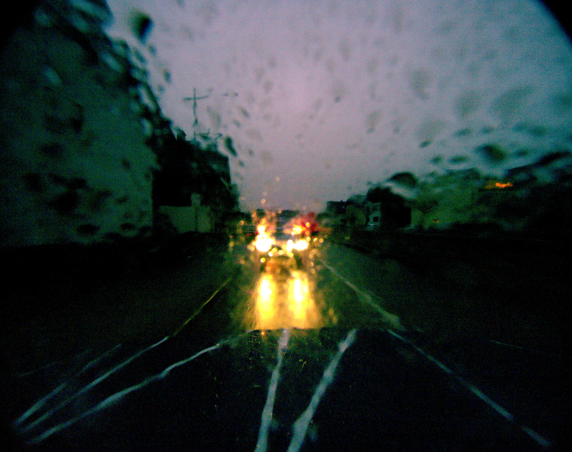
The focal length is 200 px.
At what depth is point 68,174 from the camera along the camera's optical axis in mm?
7188

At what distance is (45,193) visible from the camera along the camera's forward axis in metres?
6.50

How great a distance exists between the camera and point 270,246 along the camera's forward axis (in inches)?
314

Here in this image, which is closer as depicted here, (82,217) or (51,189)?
(51,189)

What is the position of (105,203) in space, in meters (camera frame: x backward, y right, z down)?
(-8.63, -7.80, -1.07)

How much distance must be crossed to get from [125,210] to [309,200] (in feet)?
44.2

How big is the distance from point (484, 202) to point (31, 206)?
1440 inches

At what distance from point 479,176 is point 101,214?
3611 centimetres

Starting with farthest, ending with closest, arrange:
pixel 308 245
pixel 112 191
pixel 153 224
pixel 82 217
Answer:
1. pixel 308 245
2. pixel 153 224
3. pixel 112 191
4. pixel 82 217

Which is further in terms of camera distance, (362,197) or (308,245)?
(362,197)

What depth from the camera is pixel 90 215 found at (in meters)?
7.99

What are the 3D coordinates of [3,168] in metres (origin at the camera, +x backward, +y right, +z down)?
(-5.57, -7.85, -1.65)

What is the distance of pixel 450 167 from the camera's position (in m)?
27.2

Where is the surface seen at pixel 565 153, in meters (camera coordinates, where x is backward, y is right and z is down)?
(-18.47, 25.62, -6.85)

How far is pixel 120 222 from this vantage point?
939 centimetres

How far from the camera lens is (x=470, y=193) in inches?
978

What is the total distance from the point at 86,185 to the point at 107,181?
964 millimetres

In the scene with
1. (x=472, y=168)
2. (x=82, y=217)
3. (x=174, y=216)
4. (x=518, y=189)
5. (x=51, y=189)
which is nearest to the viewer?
(x=51, y=189)

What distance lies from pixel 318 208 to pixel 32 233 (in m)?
16.5

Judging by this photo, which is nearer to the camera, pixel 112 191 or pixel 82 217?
pixel 82 217

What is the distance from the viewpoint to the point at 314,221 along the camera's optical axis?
18.7 metres

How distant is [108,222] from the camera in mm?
8777

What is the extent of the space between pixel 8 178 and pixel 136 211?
4696mm
